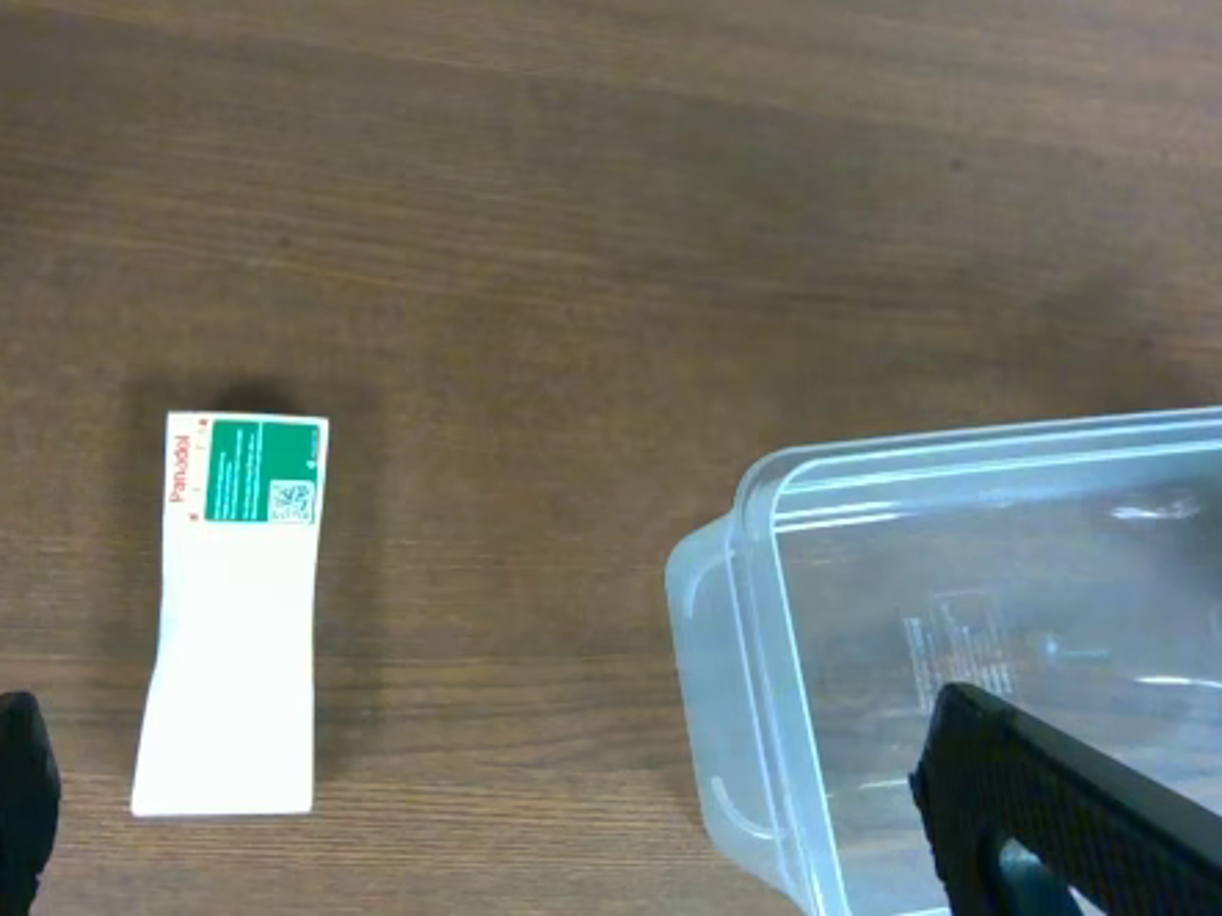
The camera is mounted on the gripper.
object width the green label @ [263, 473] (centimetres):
3.3
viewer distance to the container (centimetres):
35.4
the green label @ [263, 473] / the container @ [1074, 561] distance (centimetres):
31.4
